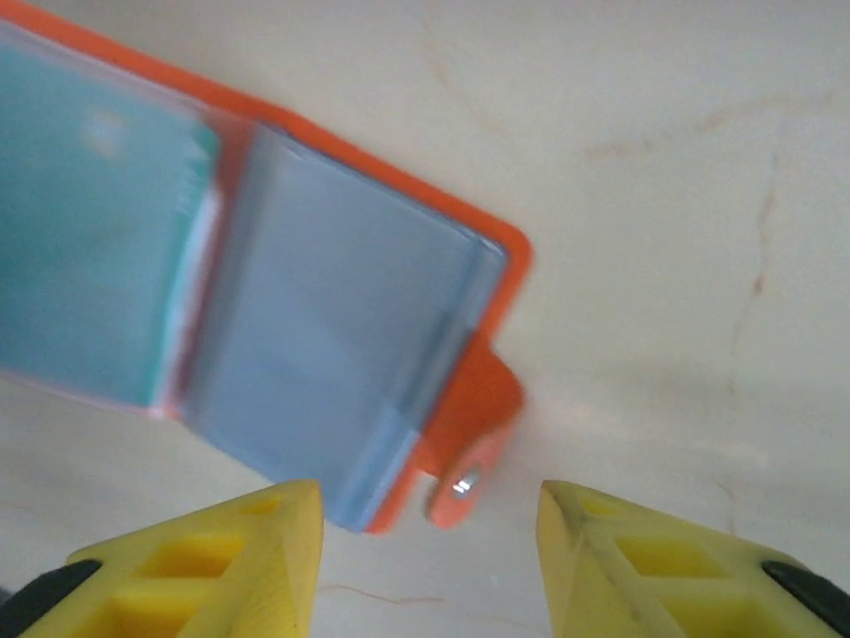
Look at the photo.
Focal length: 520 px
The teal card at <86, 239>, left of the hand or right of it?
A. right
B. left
B
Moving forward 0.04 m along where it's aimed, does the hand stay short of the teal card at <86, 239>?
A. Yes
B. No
A
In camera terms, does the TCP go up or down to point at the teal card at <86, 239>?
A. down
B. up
B
